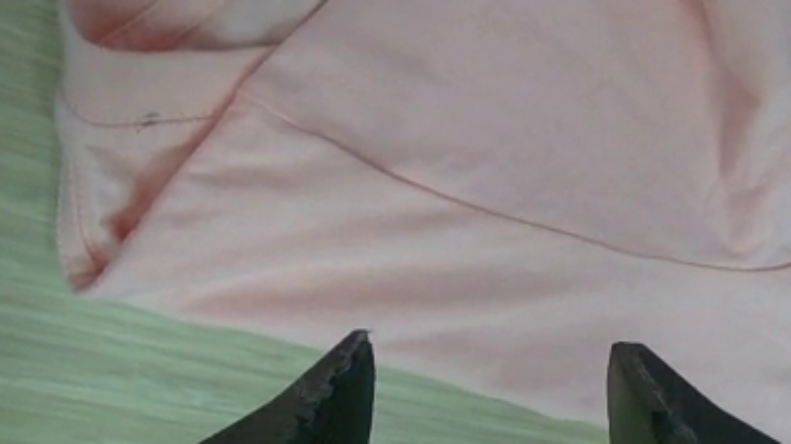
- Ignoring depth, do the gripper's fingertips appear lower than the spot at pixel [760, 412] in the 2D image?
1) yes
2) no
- 2)
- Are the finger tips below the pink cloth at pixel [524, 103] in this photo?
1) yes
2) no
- 1)
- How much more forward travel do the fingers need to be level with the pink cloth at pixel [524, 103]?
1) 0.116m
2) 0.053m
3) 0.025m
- 1)
